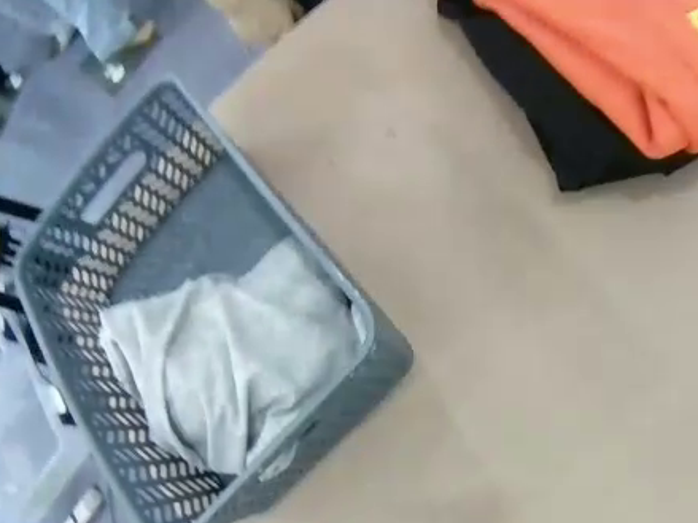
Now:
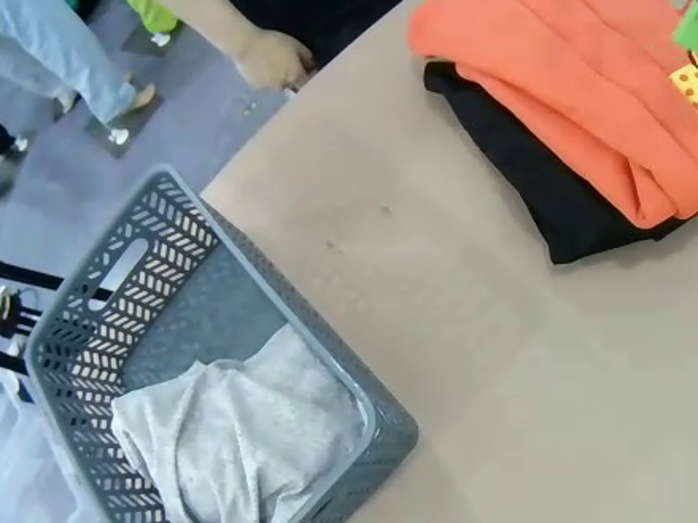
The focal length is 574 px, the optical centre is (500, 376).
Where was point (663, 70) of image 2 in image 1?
[682, 8]
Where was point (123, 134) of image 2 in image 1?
[119, 71]
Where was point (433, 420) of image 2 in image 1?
[428, 345]
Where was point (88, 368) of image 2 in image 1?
[77, 285]
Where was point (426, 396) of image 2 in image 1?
[423, 319]
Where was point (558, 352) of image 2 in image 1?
[560, 280]
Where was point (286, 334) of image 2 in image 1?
[283, 251]
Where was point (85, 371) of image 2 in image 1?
[74, 288]
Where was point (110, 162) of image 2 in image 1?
[105, 99]
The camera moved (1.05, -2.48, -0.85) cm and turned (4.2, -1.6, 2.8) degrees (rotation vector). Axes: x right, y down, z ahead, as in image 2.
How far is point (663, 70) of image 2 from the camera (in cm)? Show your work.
In image 1: (682, 8)
Lens distortion: too large to triangulate
Estimated depth ~ 37.1 cm
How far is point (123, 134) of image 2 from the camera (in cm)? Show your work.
In image 1: (119, 71)
Lens distortion: too large to triangulate
Estimated depth ~ 167.9 cm
